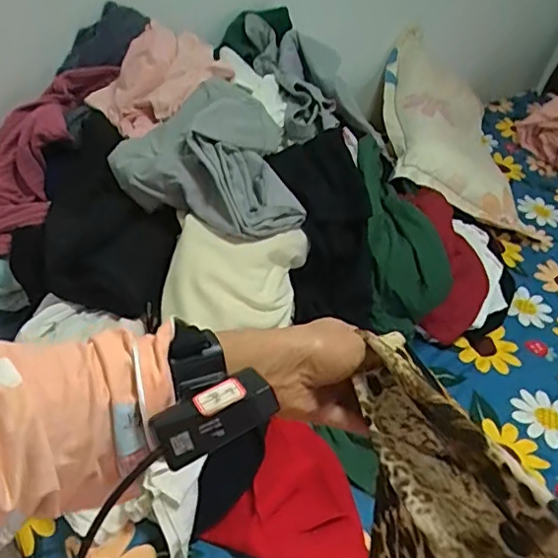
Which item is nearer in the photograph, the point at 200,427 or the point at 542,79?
the point at 200,427

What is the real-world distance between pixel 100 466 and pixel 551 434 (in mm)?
1009

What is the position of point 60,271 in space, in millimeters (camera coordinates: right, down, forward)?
(-335, -11, 874)

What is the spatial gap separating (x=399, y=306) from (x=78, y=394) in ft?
2.715

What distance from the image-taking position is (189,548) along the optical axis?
840 millimetres

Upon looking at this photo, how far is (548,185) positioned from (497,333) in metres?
0.783

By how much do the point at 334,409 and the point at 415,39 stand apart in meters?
1.612

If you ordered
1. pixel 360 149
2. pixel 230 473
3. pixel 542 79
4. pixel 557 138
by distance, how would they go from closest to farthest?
pixel 230 473
pixel 360 149
pixel 557 138
pixel 542 79

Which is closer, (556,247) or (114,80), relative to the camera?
(114,80)

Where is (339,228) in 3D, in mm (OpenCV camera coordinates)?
(113, -95, 1069)

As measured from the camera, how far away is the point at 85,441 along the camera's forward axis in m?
0.323

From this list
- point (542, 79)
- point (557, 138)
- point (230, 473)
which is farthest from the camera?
point (542, 79)

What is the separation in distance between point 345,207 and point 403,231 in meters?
0.119

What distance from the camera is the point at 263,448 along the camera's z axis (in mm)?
857

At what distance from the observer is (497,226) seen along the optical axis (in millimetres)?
1538

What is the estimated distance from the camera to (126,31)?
1.162m

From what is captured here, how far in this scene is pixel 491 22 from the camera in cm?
190.2

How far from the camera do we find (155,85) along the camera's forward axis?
1.070 m

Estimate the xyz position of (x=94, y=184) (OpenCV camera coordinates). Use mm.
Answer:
(-286, -146, 882)

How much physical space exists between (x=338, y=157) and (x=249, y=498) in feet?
1.971

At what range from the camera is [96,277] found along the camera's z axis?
2.867ft

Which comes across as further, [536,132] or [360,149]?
[536,132]

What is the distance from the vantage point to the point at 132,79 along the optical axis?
3.397ft
